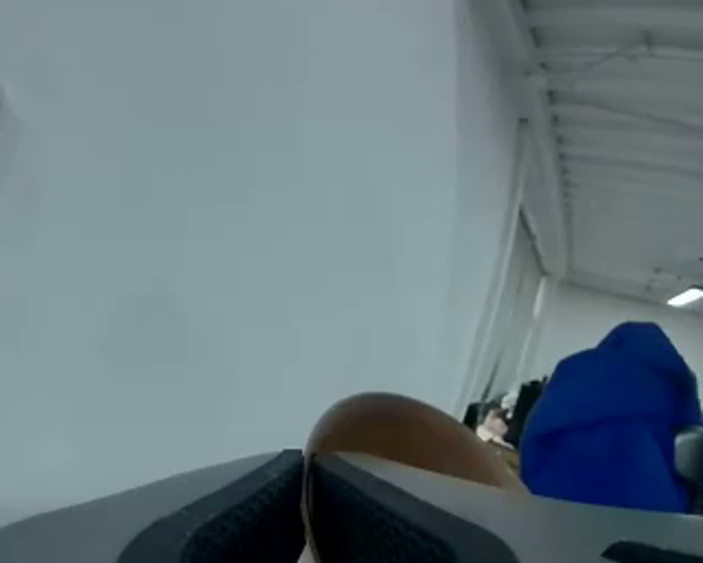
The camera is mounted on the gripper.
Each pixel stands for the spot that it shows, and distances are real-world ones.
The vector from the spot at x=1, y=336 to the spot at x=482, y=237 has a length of 158 cm.
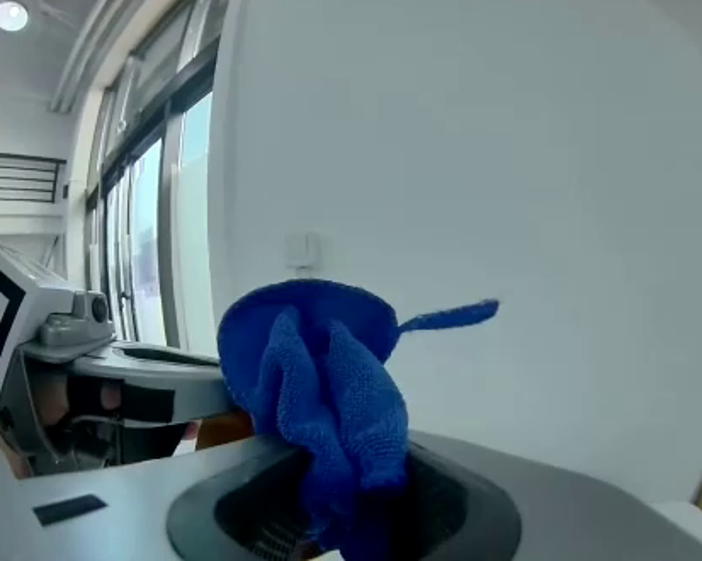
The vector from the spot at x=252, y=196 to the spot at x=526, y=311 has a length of 74 cm.
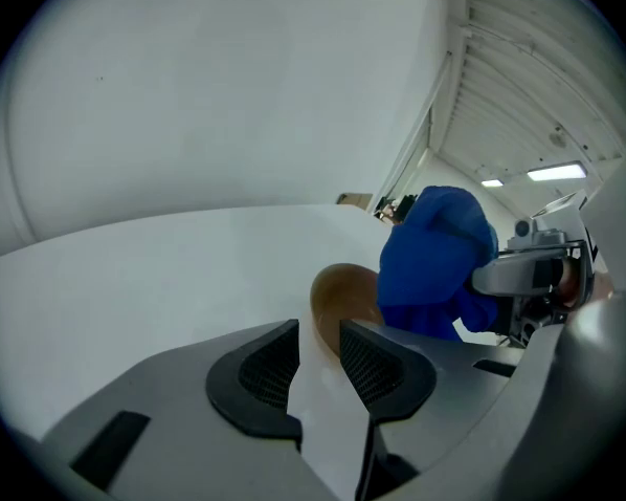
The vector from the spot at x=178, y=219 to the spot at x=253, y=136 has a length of 25 cm.
